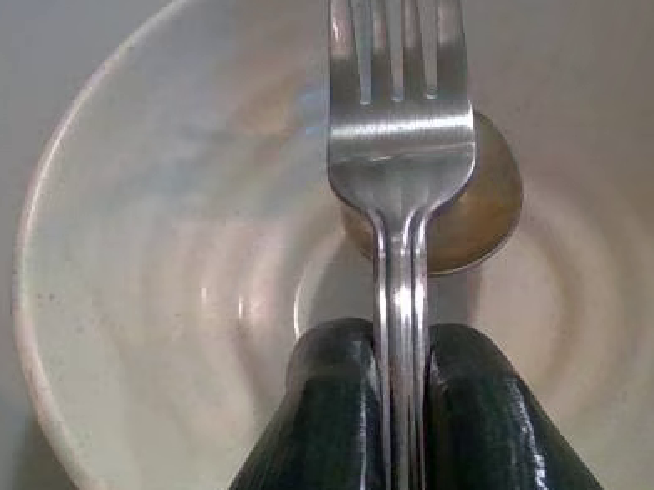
Give the depth of the fork @ (x=397, y=102) relative to the camera.
[A] 8.2 cm [B] 12.3 cm
-> B
Give the depth of point (x=255, y=258) relative to the camera.
[A] 25.4 cm [B] 17.1 cm
-> B
Give the depth of the white bowl @ (x=114, y=390) relative to the camera.
[A] 13.1 cm [B] 18.4 cm
-> A
Give the depth of point (x=631, y=305) relative to the camera.
[A] 69.7 cm [B] 32.1 cm [C] 6.8 cm [D] 14.8 cm
-> D
